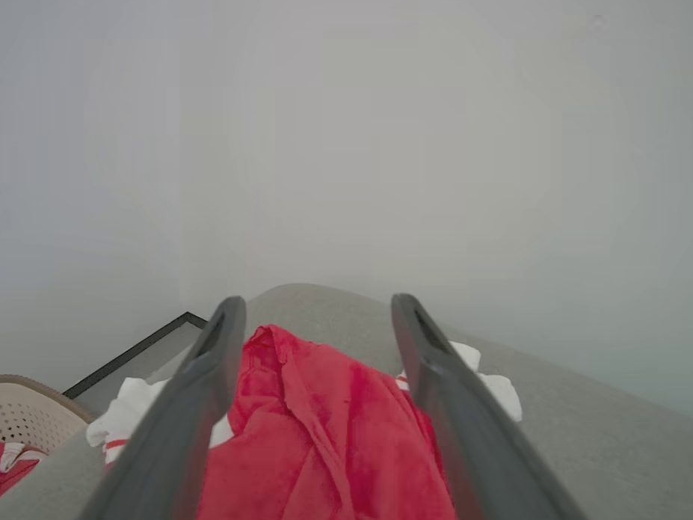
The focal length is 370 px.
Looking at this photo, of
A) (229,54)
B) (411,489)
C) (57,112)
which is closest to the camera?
(411,489)

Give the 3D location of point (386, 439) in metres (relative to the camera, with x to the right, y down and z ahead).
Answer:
(0.019, 0.088, 0.182)

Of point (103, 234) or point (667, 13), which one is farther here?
point (103, 234)

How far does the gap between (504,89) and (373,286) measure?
0.320 m

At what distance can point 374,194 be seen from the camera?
0.533 meters

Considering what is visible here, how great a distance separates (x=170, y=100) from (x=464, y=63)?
0.478 meters

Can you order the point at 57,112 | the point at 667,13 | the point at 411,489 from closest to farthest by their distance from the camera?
the point at 411,489, the point at 667,13, the point at 57,112

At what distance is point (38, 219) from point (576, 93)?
69.6 centimetres

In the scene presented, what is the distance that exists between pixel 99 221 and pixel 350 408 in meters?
0.560

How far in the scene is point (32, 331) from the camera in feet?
1.697

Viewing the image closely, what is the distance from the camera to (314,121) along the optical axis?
1.736 feet

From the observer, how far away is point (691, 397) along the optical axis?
18.72 inches

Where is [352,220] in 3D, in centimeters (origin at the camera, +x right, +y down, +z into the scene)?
(0.8, -6.0, 56.2)

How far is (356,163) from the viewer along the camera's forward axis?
1.729 feet

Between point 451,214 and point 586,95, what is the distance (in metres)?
0.195

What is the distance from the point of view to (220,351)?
7.6cm

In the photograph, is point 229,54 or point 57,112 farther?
point 229,54

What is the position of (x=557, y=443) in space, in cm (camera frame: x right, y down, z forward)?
(16.3, 14.2, 29.4)

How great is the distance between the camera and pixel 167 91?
0.596 metres

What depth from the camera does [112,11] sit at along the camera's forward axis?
0.474m

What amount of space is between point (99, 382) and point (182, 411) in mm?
822

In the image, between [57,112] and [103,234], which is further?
[103,234]

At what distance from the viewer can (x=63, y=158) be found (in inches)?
18.87
